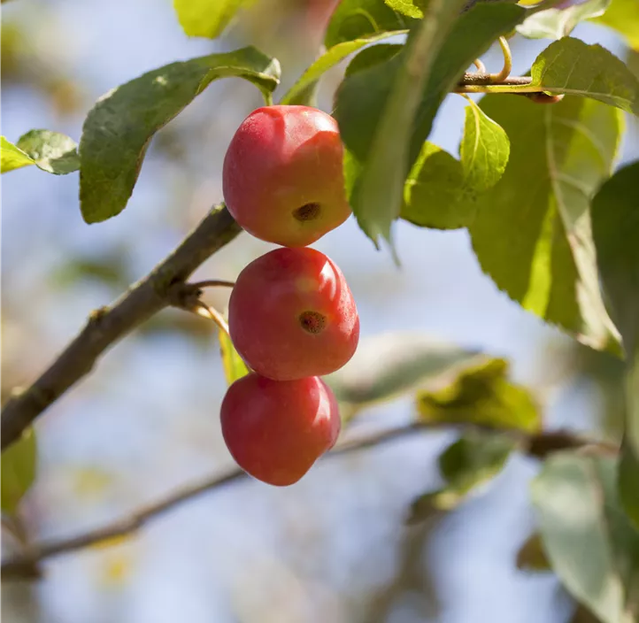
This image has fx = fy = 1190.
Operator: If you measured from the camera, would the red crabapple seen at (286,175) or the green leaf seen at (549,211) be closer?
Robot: The red crabapple.
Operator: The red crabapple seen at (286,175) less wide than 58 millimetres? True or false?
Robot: True.
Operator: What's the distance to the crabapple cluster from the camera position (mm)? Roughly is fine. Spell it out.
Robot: Two hundred thirty millimetres.
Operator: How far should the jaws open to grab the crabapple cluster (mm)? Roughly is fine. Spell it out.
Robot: Twenty-three millimetres.
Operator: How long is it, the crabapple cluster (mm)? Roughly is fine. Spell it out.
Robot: Seventy-four millimetres.
